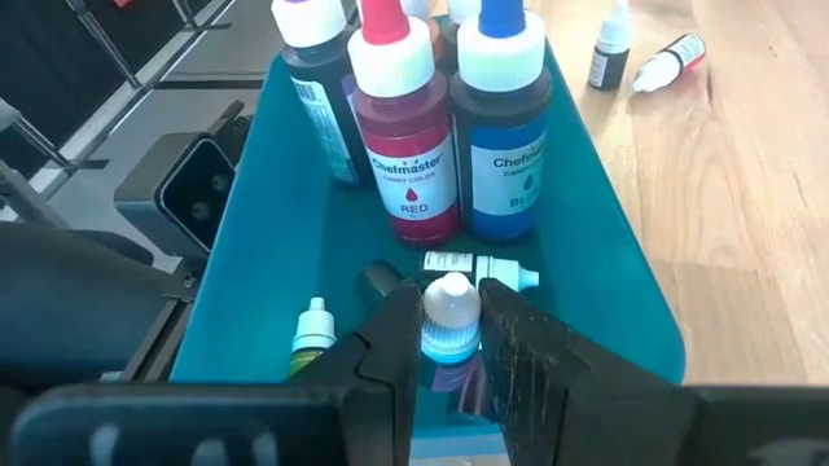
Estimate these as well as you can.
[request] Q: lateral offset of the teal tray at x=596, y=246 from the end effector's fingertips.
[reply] 0.05 m to the right
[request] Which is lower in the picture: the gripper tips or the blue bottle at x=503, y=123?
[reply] the gripper tips
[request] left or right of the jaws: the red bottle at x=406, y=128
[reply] left
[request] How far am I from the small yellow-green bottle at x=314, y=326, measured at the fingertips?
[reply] 0.08 m
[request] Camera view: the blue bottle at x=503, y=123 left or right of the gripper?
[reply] right
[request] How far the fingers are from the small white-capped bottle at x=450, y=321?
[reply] 0.01 m
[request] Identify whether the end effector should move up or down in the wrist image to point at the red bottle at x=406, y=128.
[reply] up
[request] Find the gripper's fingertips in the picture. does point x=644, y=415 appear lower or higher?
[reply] lower
